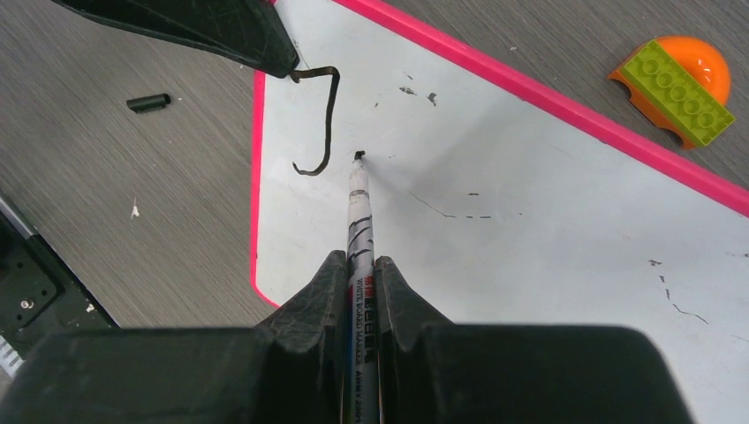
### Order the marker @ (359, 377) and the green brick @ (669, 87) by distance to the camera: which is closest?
the marker

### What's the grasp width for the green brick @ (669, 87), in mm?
36 millimetres

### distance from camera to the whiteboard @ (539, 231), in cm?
16.3 centimetres

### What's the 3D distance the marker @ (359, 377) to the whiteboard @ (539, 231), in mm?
105 millimetres

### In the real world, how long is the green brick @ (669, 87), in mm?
97 millimetres

